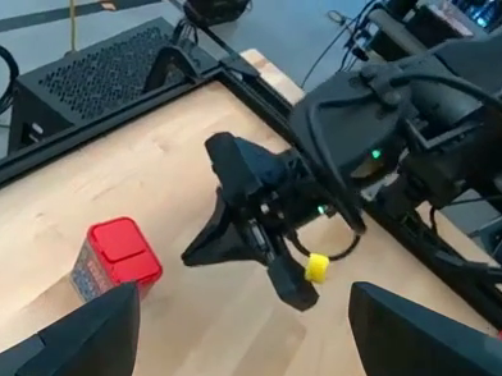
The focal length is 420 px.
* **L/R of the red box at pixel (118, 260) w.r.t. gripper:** Left
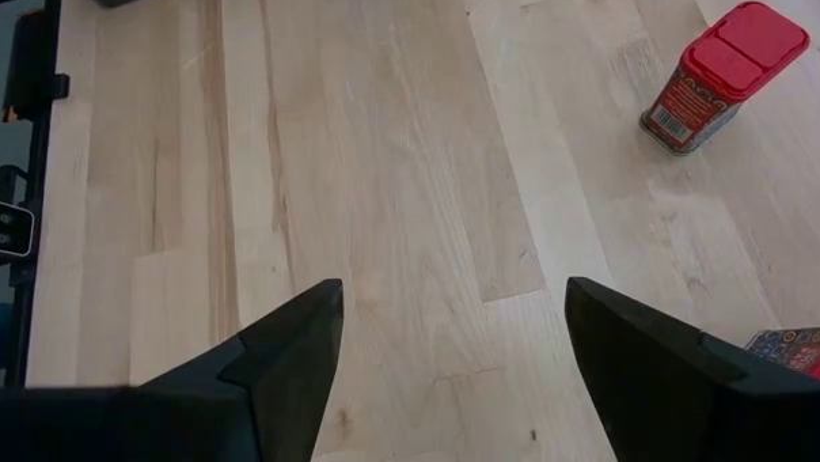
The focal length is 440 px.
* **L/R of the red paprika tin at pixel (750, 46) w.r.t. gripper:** Right
